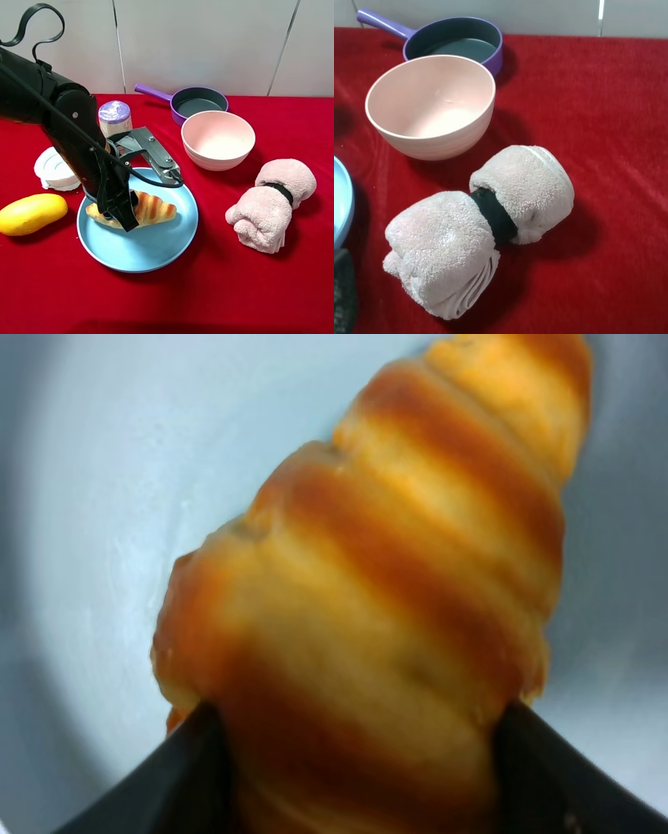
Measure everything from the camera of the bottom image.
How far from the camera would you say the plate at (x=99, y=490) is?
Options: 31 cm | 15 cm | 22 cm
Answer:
15 cm
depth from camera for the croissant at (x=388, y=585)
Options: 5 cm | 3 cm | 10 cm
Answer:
10 cm
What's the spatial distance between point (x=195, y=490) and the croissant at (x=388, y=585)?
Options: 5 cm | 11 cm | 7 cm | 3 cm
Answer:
7 cm
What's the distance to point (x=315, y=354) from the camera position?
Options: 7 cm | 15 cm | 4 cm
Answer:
15 cm
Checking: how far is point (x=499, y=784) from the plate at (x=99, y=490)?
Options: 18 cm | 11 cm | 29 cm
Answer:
11 cm
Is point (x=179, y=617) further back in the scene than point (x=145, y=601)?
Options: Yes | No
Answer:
No
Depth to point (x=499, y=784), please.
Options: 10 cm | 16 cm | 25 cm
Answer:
10 cm
